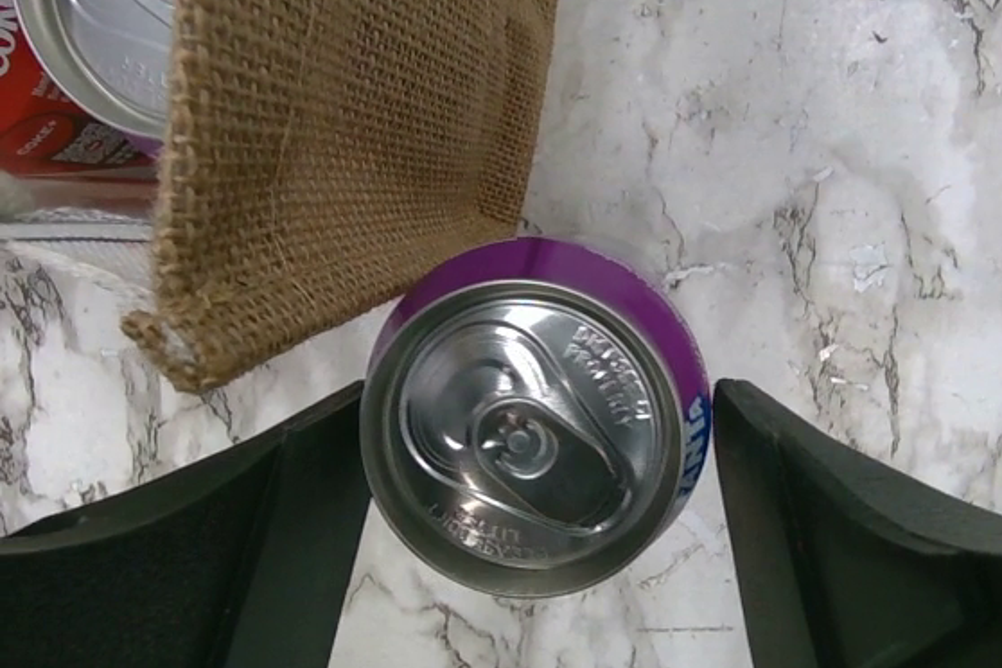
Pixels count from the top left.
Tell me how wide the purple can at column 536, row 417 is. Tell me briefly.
I'd say 2.3 in.

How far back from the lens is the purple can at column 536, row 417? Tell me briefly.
Approximately 4.5 in.

